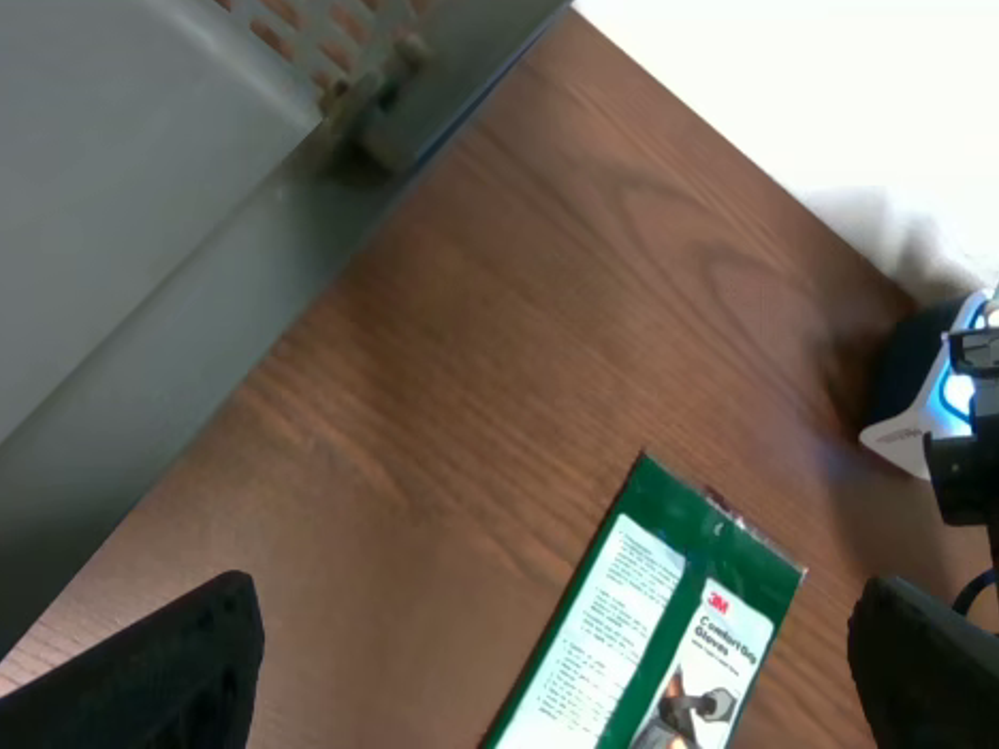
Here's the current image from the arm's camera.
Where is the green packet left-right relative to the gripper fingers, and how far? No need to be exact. right by 6 centimetres
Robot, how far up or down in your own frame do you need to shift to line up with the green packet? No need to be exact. down by 25 centimetres
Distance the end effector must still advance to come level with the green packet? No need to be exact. 23 centimetres
